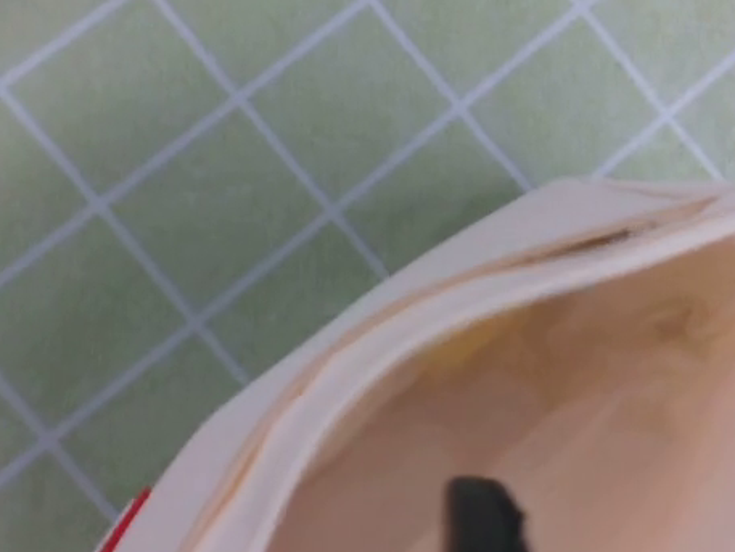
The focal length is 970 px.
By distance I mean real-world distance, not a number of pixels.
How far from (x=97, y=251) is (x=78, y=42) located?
55 millimetres

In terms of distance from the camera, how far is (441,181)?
0.264 metres

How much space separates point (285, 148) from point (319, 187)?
0.53 inches

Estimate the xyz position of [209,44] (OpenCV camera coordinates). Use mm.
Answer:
(-42, -61, 257)

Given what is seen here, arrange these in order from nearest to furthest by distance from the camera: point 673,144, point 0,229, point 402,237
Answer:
1. point 0,229
2. point 402,237
3. point 673,144

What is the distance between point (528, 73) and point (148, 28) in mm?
104

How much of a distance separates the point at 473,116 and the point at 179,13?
83mm

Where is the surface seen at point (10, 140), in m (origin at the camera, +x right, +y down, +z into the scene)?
(-0.090, -0.034, 0.241)

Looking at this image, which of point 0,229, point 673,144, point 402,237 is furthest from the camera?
point 673,144

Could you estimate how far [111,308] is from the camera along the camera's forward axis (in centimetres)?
24.1

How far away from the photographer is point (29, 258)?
0.238m

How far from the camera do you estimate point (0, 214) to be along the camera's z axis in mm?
238

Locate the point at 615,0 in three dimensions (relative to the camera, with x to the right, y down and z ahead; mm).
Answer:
(69, -78, 284)

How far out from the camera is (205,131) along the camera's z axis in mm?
253

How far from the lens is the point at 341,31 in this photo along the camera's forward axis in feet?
0.869

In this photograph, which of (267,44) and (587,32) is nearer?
(267,44)

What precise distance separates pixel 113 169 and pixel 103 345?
0.045 metres

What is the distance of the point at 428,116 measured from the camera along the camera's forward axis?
0.873ft

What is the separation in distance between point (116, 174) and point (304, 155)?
4.9cm

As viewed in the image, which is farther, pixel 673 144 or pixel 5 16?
pixel 673 144

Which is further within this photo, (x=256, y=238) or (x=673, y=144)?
(x=673, y=144)

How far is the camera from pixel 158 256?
0.804ft

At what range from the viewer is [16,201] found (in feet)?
0.785
